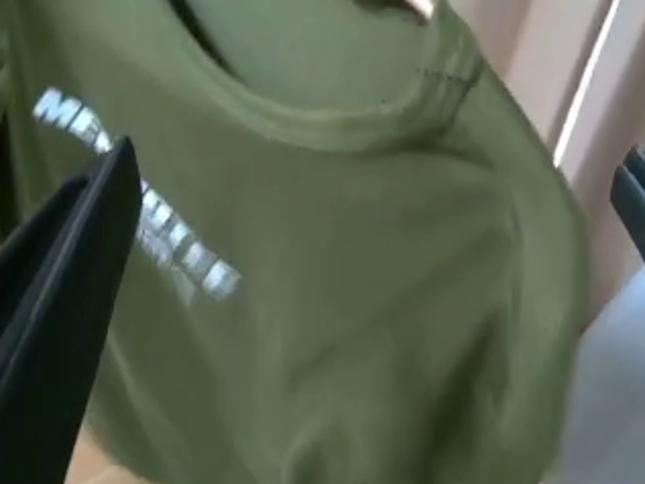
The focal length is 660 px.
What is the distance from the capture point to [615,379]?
2.450ft

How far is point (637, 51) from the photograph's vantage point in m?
0.633

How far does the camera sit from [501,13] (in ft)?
2.538

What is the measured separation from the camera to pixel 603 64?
621 mm

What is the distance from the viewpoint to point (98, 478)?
111.7cm

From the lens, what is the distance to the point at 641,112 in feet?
2.329

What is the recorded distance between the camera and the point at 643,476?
0.709 meters

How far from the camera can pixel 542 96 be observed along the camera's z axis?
0.712 m
